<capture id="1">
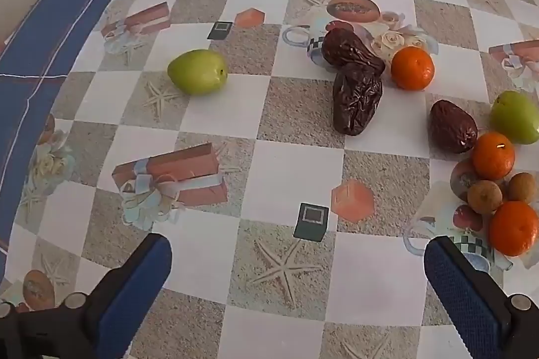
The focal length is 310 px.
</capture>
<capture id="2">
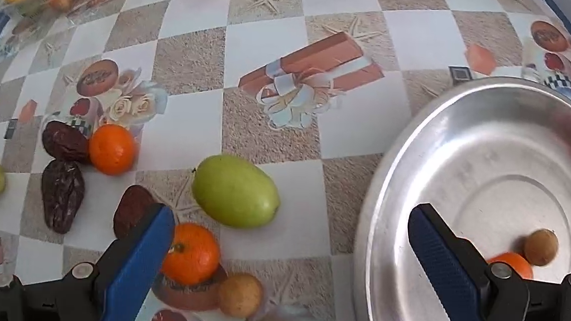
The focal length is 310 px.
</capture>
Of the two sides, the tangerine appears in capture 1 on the right.
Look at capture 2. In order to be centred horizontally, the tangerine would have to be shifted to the right.
